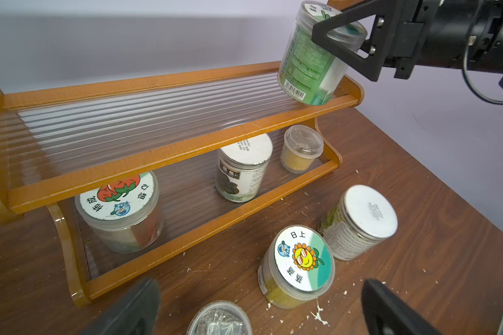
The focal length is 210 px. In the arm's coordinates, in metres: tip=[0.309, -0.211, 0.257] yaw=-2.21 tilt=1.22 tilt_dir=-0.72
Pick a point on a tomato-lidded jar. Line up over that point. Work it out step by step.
Tomato-lidded jar: pixel (119, 207)
Spot straight below the gripper: below the image
Error right in the image ≈ -0.128 m
Error up in the image ≈ 0.100 m
Image right, in the arm's axes = (cos(yaw), sin(yaw)) = (cos(-2.21), sin(-2.21)) = (-0.597, -0.803)
Image up, in the arm's axes = (-sin(yaw), cos(yaw)) = (0.803, -0.597)
Move = error right · image right + error up · image up = -0.128 · (-0.597, -0.803) + 0.100 · (0.803, -0.597) = (0.157, 0.043) m
Target = tip + move = (0.309, -0.211) + (0.157, 0.043) = (0.466, -0.168) m
Distance to move = √(0.157² + 0.043²) = 0.163 m
Lined up before moving (within 0.02 m)? 0.163 ≥ 0.02, so no
